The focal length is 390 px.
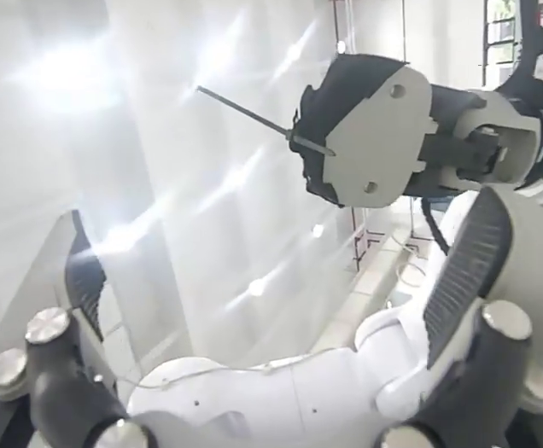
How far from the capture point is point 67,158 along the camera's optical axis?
4440 mm

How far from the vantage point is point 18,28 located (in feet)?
12.896

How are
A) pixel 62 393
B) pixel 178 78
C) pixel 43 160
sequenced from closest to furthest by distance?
1. pixel 62 393
2. pixel 43 160
3. pixel 178 78

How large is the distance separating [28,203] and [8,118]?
963 millimetres

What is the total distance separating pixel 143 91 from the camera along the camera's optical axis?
4.819 meters

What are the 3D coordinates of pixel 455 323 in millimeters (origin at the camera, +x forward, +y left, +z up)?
(85, -40, -21)

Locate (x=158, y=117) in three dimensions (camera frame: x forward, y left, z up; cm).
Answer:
(494.2, 151.3, 145.3)

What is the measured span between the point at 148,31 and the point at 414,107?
5589 mm

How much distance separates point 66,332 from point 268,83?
660.1cm

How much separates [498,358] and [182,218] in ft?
17.468

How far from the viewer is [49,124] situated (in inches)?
168.53

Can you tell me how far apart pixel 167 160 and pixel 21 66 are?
1929 millimetres

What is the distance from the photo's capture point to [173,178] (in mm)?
5123

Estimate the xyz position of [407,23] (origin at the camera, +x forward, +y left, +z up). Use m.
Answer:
(6.252, -2.364, 3.508)

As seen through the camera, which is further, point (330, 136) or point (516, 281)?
point (330, 136)

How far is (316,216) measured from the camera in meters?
6.845

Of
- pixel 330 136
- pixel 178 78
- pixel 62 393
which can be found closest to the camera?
pixel 62 393

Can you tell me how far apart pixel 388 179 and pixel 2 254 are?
16.543ft

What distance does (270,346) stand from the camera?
21.037 ft

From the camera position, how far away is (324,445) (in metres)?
0.065

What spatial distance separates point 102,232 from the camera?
483.3 cm

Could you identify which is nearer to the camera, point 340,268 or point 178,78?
point 178,78

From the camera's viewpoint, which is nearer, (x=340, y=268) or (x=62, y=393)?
(x=62, y=393)
